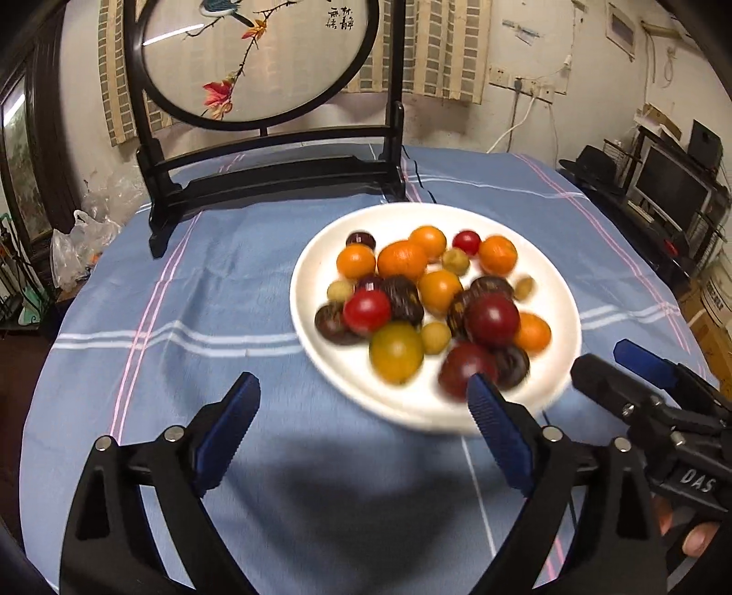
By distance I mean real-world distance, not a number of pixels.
Please determine how far apart point <216, 250> and point <212, 224> are. 6.6 centimetres.
From where this photo was taken, how far away is point <564, 156>? 95.2 centimetres.
Find how much deeper point <422, 188> is than point <396, 329> in this image. 23.0 centimetres.
what's the gap in depth from point <275, 384> to point <216, 250> 10.0 centimetres.
Which is closer to where the photo was taken from, point <525, 336> or point <212, 224>? Point <525, 336>.
Measure the straight-line distance from point <396, 329> to point <564, 156>. 140.4 centimetres.
